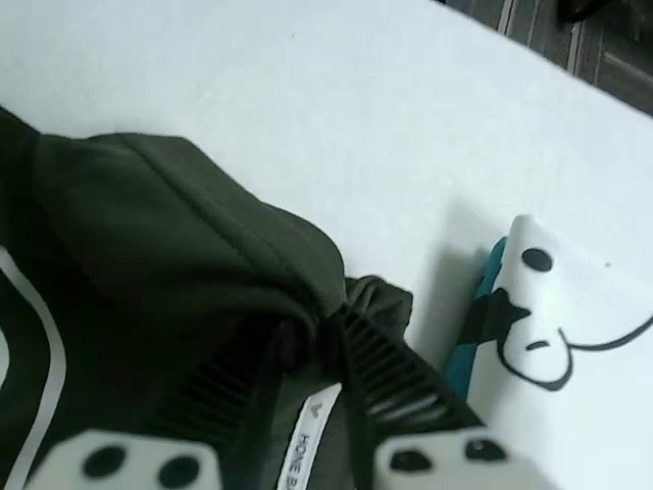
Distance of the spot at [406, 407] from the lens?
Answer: 8.9cm.
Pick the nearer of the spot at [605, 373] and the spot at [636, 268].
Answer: The spot at [605, 373].
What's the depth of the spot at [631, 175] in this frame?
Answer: 24.9cm.
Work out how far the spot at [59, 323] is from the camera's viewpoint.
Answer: 15.2cm.
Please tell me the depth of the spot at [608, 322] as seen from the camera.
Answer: 17.1cm.
